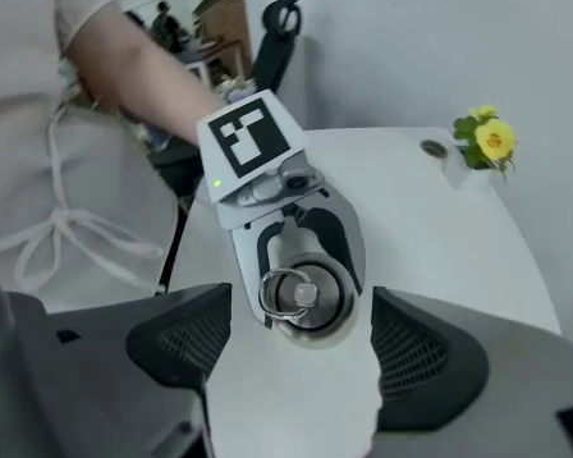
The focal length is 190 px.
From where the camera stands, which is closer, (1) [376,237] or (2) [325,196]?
(2) [325,196]

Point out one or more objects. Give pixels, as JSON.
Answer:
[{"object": "ring", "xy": [288, 292]}]

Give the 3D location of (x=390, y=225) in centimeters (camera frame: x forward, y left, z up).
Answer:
(27.2, -15.9, 0.1)

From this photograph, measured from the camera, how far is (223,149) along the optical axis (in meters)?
0.143

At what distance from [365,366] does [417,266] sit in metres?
0.146

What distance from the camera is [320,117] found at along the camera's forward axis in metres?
1.016

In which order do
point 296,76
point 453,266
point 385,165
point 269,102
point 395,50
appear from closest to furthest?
point 269,102 < point 453,266 < point 385,165 < point 395,50 < point 296,76

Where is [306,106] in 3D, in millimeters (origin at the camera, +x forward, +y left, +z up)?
(1104, -120, 801)

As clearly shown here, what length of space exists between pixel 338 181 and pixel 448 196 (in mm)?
209

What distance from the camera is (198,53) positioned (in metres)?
1.561

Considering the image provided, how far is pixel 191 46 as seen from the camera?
186.6cm

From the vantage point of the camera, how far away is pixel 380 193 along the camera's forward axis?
302mm

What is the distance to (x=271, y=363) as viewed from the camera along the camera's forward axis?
0.694 ft

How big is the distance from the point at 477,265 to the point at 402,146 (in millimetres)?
284

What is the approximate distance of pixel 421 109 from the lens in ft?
1.516

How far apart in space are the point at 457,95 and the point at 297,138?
57.2cm

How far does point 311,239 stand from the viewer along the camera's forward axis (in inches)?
11.01
